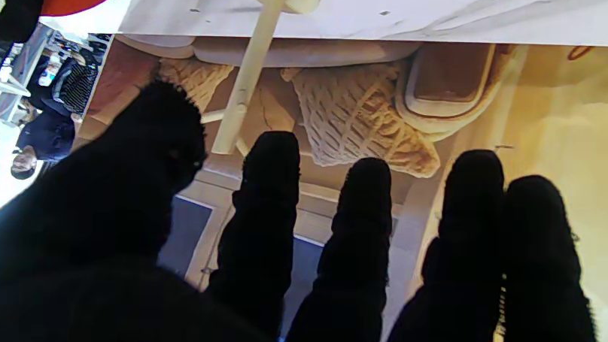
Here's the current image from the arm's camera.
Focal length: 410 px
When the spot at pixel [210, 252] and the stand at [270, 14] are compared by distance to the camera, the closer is the stand at [270, 14].
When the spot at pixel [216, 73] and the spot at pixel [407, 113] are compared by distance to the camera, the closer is the spot at pixel [407, 113].
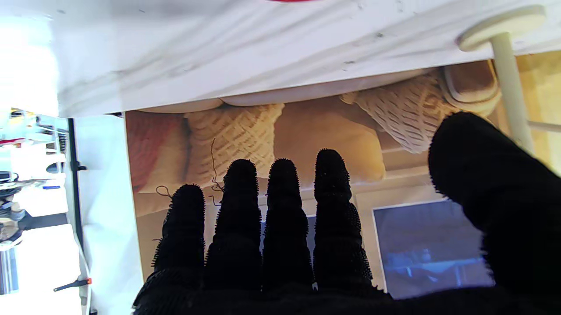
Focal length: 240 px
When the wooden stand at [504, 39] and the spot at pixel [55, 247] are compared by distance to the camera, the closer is the wooden stand at [504, 39].
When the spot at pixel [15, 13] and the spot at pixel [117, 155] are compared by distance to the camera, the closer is the spot at pixel [15, 13].
